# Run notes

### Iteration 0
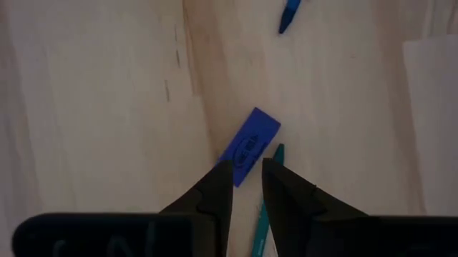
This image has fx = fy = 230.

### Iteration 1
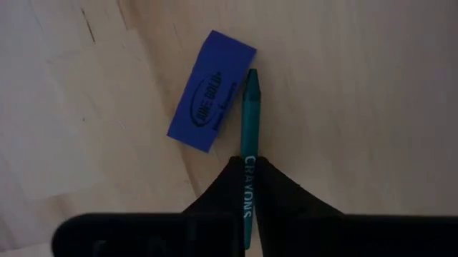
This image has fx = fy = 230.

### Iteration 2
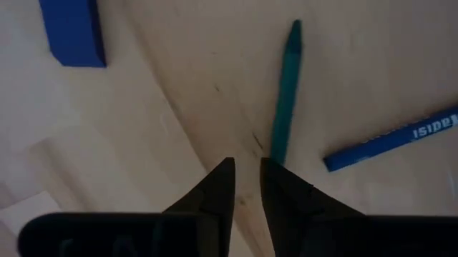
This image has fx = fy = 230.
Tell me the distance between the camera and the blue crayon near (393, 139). Roughly 10.4 cm.
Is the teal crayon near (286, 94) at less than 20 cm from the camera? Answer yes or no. Yes.
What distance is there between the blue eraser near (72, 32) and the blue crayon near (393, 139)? Roughly 14.8 cm.
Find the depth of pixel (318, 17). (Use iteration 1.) Roughly 8.4 cm.
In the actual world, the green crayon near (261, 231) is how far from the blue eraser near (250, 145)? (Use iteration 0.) Roughly 6.0 cm.
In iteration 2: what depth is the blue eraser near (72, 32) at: Roughly 9.6 cm.
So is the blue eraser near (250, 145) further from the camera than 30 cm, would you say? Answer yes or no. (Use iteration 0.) No.
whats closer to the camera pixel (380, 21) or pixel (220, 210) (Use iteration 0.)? Pixel (220, 210).
